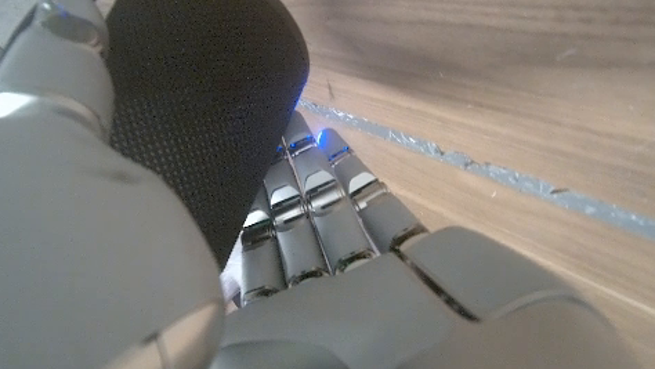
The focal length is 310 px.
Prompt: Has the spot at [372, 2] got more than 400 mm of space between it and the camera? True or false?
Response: False.

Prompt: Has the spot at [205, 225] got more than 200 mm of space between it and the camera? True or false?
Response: False.

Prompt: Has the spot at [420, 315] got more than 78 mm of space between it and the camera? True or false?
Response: False.

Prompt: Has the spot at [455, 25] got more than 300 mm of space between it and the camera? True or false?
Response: False.

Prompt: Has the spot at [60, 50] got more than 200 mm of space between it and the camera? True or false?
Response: False.

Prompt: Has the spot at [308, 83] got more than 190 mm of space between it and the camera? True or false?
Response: True.

